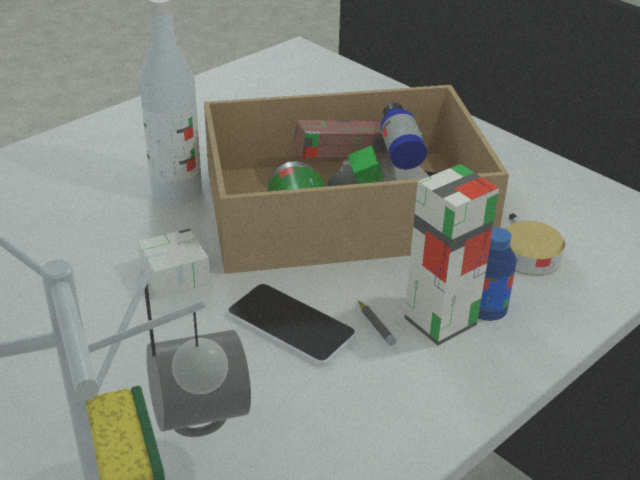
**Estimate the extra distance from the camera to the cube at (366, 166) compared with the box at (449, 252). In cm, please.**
Approx. 27cm

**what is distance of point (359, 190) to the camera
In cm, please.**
Approx. 117cm

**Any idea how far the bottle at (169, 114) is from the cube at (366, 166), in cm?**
Approx. 28cm

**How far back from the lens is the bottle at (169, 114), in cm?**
Approx. 125cm

